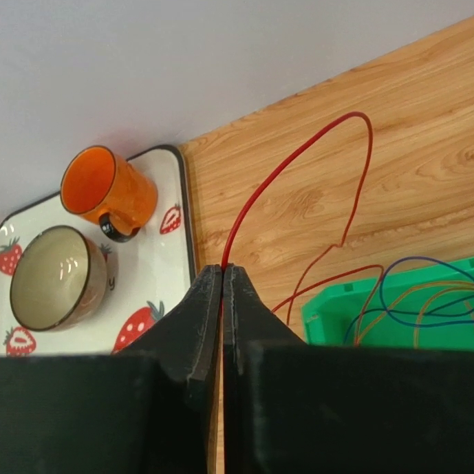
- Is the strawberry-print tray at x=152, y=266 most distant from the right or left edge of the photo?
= right
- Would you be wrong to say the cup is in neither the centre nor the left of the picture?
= yes
